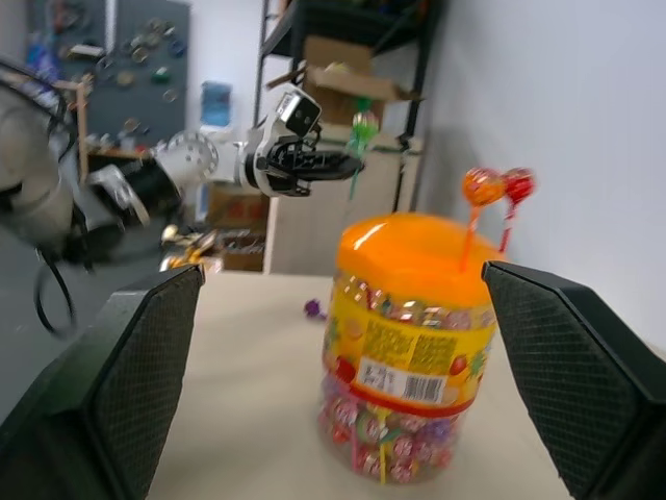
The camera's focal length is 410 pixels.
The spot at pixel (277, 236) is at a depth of 1.224 m.
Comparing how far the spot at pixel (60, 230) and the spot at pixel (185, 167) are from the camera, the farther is the spot at pixel (185, 167).
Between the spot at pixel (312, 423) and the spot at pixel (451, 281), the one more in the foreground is the spot at pixel (451, 281).
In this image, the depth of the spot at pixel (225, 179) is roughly 0.479 m.
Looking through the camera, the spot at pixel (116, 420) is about 0.060 m away.
